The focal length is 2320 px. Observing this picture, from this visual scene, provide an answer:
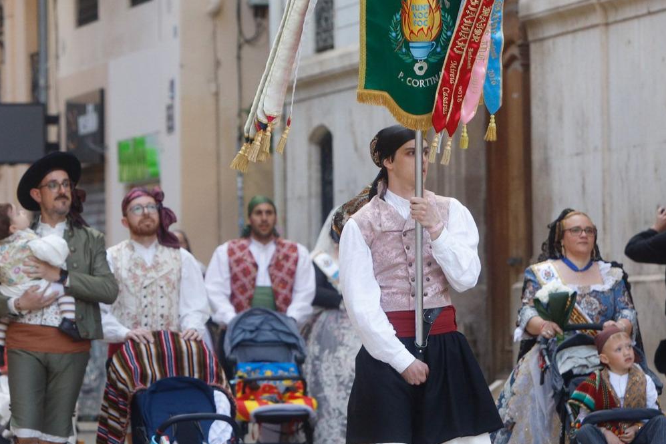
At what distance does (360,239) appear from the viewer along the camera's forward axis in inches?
372

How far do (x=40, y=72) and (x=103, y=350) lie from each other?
12047 millimetres

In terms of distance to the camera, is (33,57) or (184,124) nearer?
(184,124)

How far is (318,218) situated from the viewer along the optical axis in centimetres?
2495

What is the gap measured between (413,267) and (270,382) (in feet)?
19.2

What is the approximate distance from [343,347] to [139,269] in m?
2.93

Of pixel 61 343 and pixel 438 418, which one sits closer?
pixel 438 418

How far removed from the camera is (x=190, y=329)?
12.5 metres

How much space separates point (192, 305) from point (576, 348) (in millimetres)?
2271

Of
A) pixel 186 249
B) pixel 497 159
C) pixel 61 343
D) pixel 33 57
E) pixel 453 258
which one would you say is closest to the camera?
pixel 453 258

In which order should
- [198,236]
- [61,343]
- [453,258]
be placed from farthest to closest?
[198,236] → [61,343] → [453,258]

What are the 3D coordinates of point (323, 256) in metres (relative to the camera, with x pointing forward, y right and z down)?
(16.26, -0.07, 0.24)

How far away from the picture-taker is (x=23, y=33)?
3382cm

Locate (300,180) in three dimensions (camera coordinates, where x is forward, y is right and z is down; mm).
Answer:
(25149, -347, -448)

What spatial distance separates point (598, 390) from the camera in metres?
11.7

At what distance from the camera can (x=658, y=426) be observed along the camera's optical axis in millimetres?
11560

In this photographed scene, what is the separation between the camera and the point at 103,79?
1203 inches

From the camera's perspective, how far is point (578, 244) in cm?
1206

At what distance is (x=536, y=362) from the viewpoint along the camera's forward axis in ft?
39.3

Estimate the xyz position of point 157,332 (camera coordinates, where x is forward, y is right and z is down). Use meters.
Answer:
(12.25, -0.92, 0.58)

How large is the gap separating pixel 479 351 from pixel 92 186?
1112 cm

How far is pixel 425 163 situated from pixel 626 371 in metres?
2.64

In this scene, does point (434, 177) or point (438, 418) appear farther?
point (434, 177)
